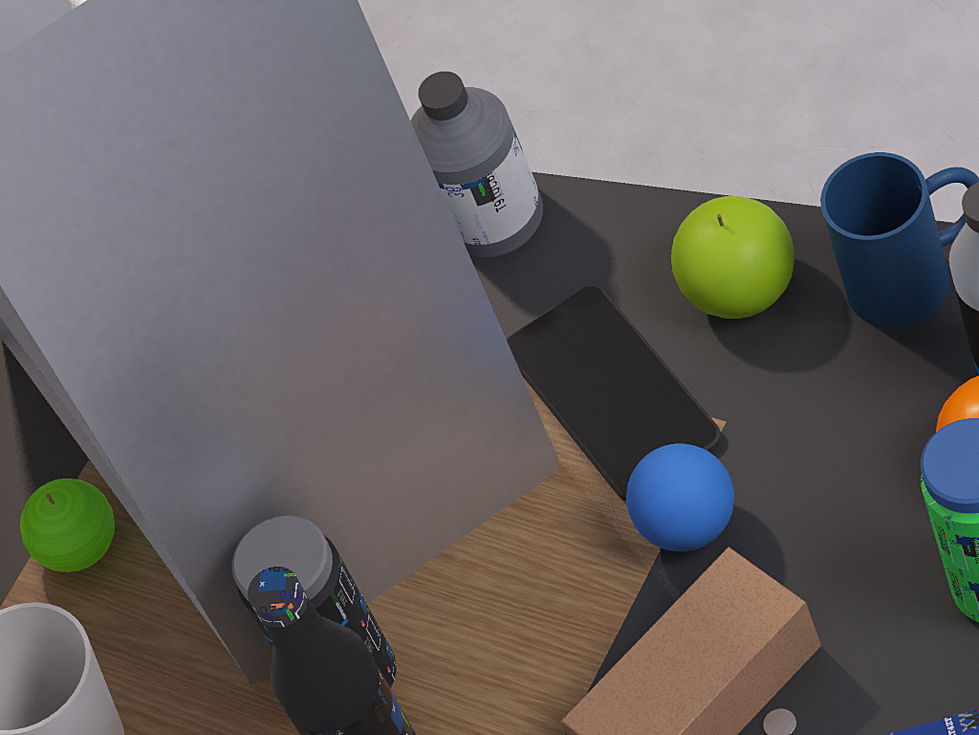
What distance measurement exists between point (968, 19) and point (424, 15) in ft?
1.69

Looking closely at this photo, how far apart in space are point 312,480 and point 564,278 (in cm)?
29.6

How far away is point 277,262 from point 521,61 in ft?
4.37

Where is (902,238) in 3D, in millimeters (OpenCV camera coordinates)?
(255, -79, 2235)

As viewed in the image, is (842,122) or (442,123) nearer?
(442,123)

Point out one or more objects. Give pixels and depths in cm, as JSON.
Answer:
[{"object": "ball", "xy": [680, 497], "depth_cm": 220.7}, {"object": "mug", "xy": [890, 236], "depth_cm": 223.0}]

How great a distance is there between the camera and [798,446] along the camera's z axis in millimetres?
2279

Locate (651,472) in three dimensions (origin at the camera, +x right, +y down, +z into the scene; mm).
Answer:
(99, 64, 2218)

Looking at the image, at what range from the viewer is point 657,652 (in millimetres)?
2159

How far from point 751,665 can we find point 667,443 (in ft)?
0.66

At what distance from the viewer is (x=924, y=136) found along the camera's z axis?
3178 mm

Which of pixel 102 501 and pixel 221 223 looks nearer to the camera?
pixel 221 223

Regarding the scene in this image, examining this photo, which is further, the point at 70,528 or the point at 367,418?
the point at 70,528

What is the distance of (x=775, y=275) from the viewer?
7.545ft

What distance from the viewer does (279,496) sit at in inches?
85.52

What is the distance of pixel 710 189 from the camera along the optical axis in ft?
10.51

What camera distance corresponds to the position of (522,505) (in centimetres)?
230.6

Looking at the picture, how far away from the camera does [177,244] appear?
197.7 cm
